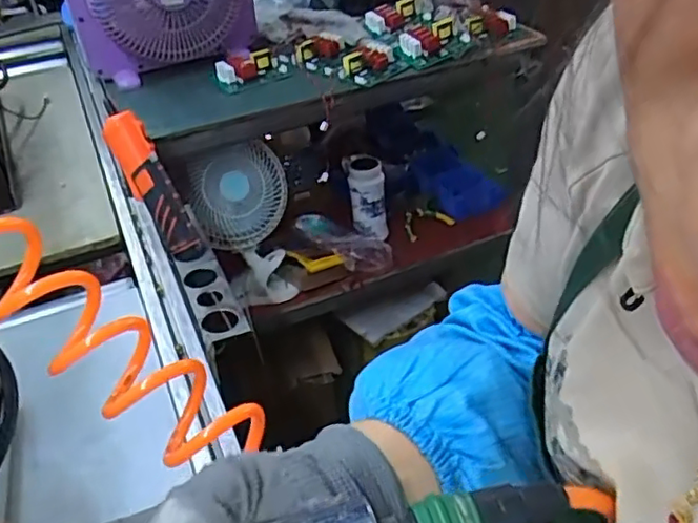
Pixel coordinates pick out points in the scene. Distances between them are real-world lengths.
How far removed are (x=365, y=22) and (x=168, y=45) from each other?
1.145 ft

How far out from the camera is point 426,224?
4.645 feet

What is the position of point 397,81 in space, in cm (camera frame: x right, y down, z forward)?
(8.2, -30.1, 108.7)

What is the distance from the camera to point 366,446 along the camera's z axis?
301mm

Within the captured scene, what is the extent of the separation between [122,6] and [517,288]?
3.023 ft

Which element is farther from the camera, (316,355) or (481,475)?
(316,355)

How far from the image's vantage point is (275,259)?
1.241m

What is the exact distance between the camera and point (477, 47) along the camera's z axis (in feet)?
3.693

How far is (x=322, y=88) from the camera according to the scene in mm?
1056

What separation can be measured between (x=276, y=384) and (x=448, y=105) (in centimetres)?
109.0

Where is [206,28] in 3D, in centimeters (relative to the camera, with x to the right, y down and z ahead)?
(-24.3, -39.7, 111.1)

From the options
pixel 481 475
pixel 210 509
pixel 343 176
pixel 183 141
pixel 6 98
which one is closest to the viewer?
pixel 210 509

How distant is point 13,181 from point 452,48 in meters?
0.728

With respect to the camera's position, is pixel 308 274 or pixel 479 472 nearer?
pixel 479 472

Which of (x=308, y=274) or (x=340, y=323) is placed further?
(x=340, y=323)

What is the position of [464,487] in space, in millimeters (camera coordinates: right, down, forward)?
(57, 112, 320)

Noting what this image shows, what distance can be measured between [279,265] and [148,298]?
21.08 inches

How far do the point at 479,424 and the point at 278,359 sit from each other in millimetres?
1033

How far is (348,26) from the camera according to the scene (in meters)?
1.211

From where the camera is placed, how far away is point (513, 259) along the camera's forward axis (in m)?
0.374

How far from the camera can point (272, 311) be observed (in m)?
1.251

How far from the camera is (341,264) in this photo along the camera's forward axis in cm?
127.1

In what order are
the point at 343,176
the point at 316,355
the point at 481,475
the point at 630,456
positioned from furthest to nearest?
the point at 343,176
the point at 316,355
the point at 481,475
the point at 630,456
